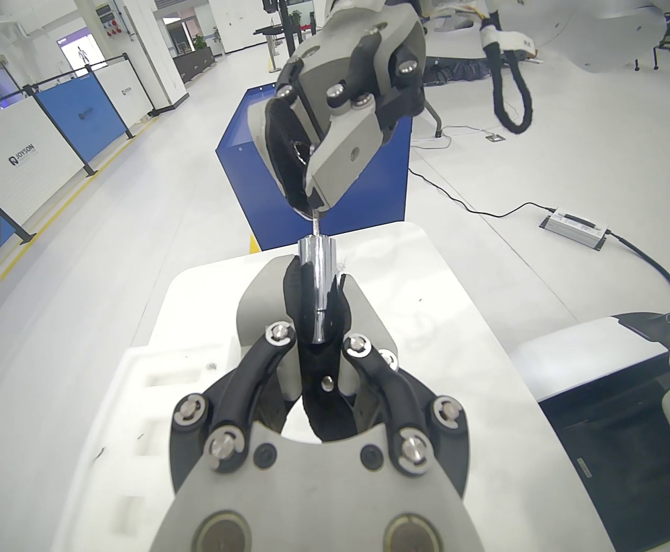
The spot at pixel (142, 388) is 34 millimeters above the work surface.
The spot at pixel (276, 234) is 0 millimeters above the work surface.
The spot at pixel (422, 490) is 297 millimeters above the work surface.
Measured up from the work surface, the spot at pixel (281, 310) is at 290 millimeters.
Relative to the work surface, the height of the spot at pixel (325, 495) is 301 millimeters.
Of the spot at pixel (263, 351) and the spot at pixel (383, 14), the spot at pixel (263, 351) is lower.
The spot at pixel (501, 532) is 0 millimeters above the work surface.
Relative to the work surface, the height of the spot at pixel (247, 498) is 305 millimeters.
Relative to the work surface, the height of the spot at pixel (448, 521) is 298 millimeters.
